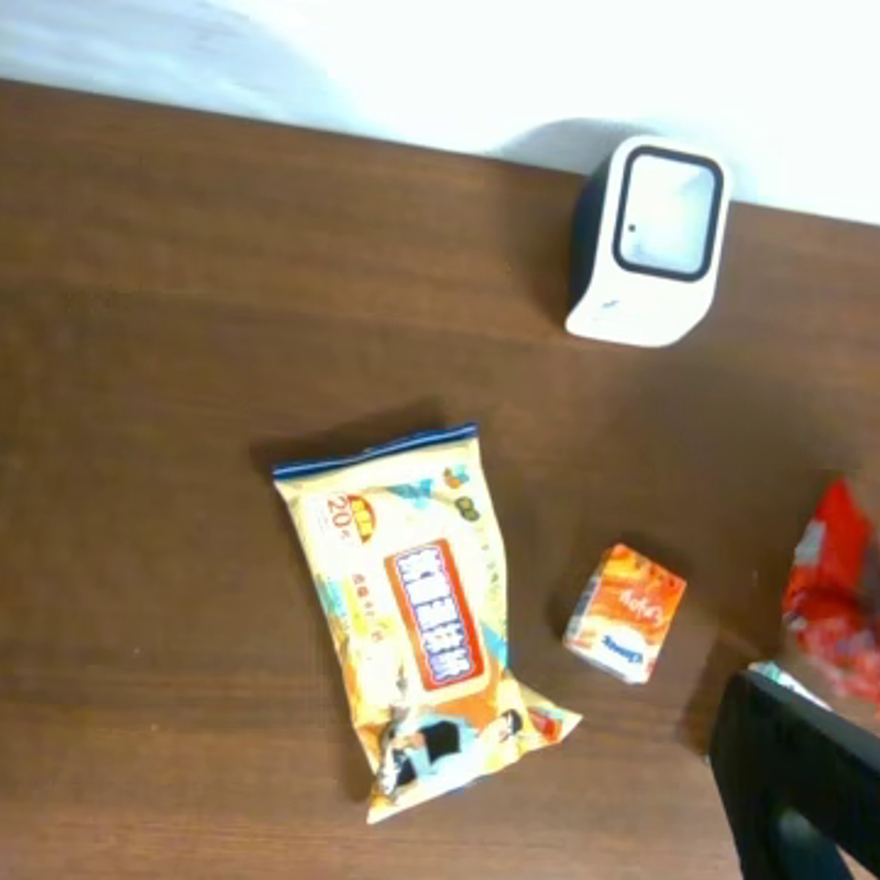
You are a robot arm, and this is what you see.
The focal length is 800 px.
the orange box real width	6 cm
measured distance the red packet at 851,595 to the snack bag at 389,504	36 cm
